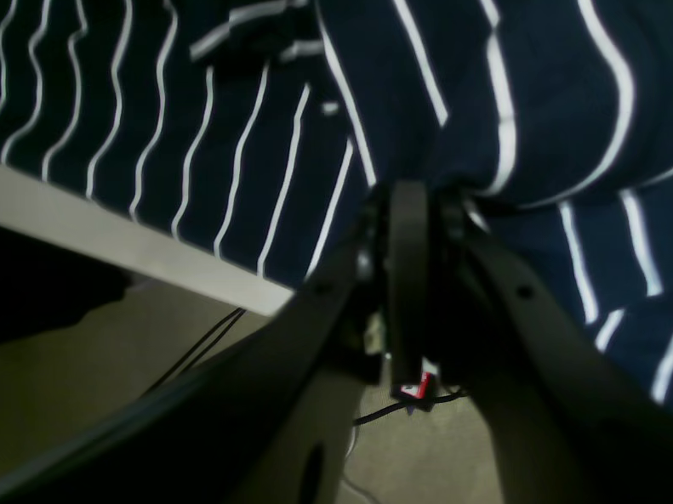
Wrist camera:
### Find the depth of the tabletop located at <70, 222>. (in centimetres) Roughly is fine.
31 cm

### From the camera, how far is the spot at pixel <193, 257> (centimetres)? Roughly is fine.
28 cm

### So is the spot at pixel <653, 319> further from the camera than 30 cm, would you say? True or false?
False

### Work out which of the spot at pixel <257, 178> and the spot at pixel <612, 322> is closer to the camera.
The spot at pixel <612, 322>

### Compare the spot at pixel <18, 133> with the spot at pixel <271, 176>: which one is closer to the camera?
The spot at pixel <271, 176>

